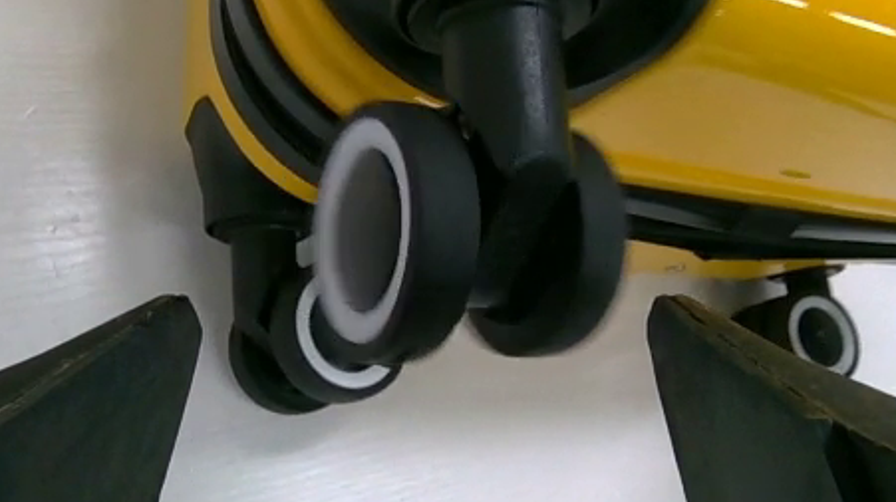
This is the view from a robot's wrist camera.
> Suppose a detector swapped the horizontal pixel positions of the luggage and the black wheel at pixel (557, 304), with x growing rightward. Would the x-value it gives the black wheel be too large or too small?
too large
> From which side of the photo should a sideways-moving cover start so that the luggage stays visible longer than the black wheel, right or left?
left
